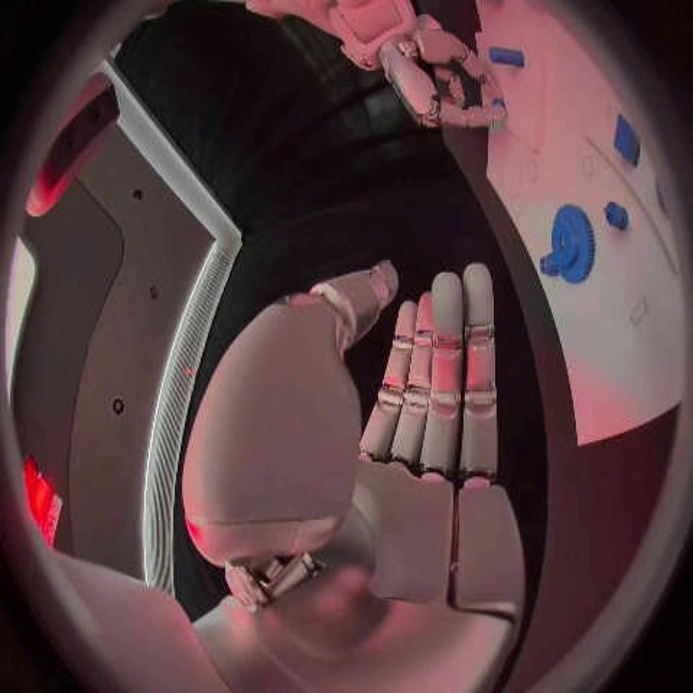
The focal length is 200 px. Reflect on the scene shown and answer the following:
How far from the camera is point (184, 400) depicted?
39.74 inches

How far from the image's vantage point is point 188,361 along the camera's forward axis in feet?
3.50

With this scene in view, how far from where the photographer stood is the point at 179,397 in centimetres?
99.1
